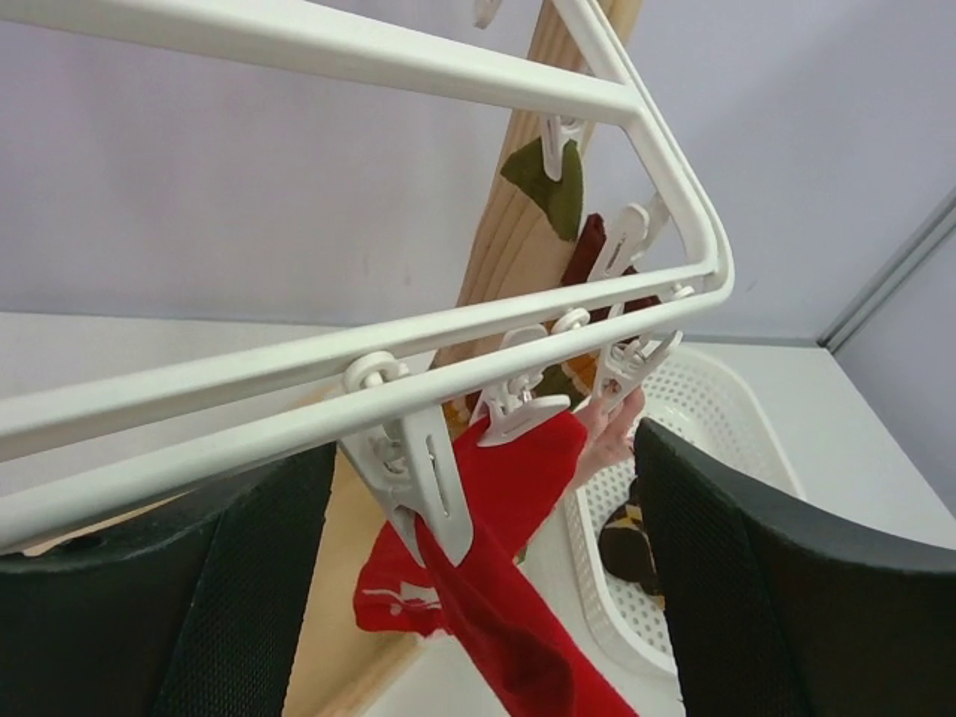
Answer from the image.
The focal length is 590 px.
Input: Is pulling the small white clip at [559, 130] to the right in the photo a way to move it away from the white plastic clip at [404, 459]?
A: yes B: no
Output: A: yes
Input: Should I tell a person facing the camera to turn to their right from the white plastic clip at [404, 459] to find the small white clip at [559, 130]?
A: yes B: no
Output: B: no
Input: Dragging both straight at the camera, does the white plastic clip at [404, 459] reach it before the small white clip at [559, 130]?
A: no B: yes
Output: B: yes
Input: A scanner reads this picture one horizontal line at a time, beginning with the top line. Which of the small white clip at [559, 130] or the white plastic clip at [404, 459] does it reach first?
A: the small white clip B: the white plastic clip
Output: A: the small white clip
